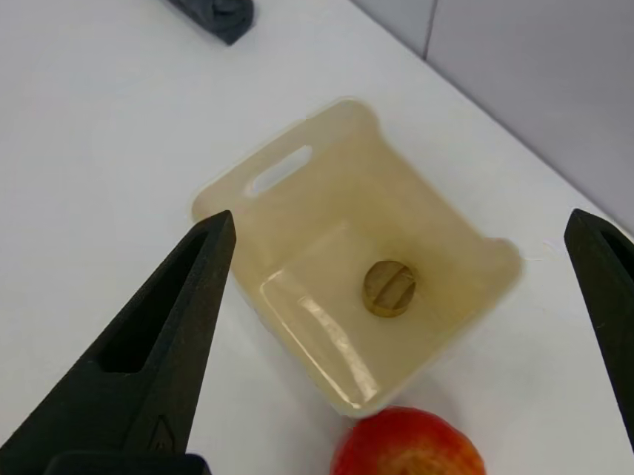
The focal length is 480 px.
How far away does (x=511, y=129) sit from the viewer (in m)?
0.363

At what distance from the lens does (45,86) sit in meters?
0.401

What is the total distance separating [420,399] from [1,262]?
29.3 cm

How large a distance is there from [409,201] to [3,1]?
39.4 centimetres

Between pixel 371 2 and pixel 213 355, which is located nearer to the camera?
pixel 213 355

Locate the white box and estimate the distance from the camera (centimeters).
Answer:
(353, 229), 33.7 centimeters

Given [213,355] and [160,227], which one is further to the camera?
[160,227]

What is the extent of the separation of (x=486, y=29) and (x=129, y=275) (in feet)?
0.968

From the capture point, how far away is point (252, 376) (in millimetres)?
301

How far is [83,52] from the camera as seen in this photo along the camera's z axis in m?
0.414

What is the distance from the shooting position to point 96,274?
33.3 cm

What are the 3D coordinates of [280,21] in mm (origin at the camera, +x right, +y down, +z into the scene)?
(-31, -185, 417)

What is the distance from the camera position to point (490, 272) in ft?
1.036

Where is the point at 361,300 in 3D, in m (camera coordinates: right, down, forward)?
(0.030, 0.042, 0.317)

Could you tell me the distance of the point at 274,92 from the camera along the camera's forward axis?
38.7 cm

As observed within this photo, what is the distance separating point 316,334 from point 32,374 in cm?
17.7

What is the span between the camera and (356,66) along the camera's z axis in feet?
1.292

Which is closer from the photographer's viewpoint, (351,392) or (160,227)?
(351,392)
